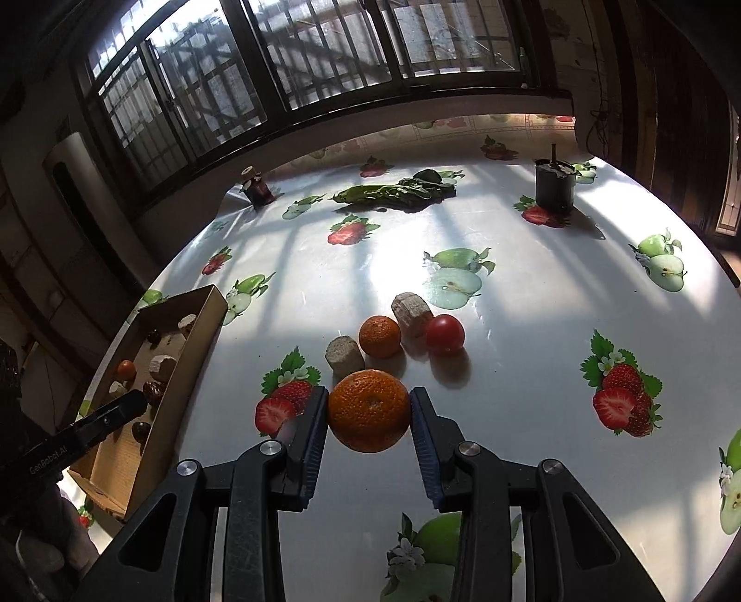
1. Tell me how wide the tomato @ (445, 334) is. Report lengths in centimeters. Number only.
3.0
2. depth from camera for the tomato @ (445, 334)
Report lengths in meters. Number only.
0.199
